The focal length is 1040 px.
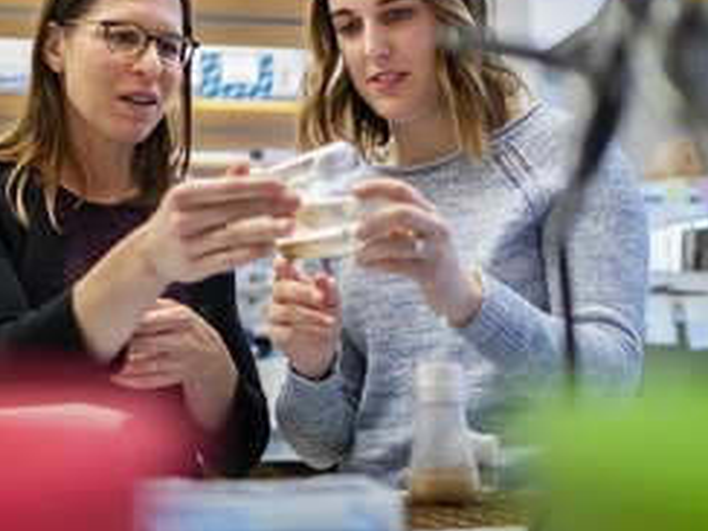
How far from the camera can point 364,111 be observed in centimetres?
157

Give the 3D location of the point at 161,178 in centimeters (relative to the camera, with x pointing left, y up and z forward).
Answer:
(30, 14, 158)

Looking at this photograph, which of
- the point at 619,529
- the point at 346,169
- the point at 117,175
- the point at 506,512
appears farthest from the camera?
the point at 117,175

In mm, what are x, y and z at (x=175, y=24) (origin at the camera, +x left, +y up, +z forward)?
(257, 346, 1451)

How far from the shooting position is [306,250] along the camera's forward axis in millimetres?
1129

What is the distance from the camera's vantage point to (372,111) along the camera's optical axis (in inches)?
61.7

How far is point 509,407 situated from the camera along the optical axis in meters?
1.31

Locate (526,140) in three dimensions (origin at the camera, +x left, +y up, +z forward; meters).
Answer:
(-0.23, 0.17, 1.41)

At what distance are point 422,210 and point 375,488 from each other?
46 cm

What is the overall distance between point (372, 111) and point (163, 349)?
1.79 feet

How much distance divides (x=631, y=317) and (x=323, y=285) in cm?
37

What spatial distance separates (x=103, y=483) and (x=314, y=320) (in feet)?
2.67

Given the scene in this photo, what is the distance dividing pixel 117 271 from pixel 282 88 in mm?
2607

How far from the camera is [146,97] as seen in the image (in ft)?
4.62

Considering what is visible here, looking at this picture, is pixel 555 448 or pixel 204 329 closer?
pixel 555 448

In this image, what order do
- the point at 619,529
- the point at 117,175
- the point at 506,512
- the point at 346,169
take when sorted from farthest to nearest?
1. the point at 117,175
2. the point at 346,169
3. the point at 506,512
4. the point at 619,529

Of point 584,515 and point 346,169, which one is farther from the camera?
point 346,169

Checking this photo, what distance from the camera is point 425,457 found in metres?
1.00

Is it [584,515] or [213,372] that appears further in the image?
[213,372]

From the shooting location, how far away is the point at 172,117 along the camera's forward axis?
1617mm

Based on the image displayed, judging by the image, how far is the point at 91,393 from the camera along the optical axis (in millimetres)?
1178

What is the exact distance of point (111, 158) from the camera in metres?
1.52

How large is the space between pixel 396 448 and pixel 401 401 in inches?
2.6
